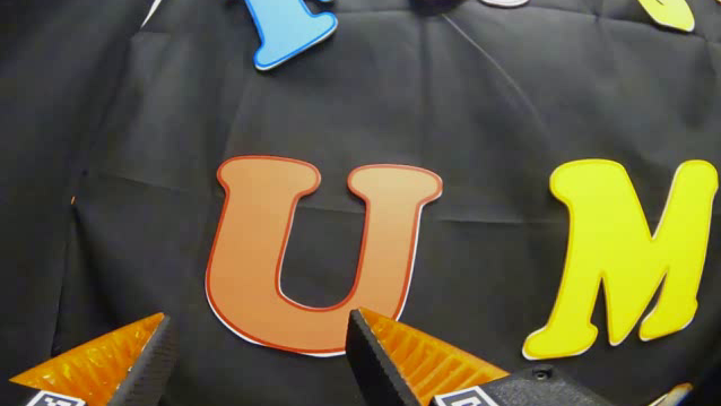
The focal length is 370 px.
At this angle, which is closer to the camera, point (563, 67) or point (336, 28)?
point (563, 67)

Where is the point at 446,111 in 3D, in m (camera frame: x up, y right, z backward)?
(0.133, 0.121, -0.458)

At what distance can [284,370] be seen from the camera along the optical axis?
1.323 ft

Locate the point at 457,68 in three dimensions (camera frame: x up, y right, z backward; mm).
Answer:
(206, 147, -464)

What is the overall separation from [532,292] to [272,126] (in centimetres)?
43.9

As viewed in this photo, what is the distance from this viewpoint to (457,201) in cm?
43.1

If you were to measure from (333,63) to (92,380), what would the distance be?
53.2 centimetres

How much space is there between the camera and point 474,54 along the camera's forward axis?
0.46m

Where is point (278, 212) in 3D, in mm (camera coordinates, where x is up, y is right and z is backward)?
(-14, -105, -455)

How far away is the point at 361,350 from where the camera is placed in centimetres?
13.7

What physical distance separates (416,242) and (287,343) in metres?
0.21

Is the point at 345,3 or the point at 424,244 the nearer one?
the point at 424,244

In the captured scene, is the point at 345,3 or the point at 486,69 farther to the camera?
the point at 345,3

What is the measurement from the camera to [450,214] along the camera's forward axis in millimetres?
429

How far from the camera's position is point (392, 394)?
9.8 cm

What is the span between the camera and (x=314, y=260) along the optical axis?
17.14 inches

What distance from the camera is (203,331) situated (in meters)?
0.42

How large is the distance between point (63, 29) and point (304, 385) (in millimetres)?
778

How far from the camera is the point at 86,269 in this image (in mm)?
445

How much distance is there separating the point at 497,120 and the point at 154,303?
0.54 m

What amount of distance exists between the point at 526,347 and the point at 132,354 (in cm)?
42.7
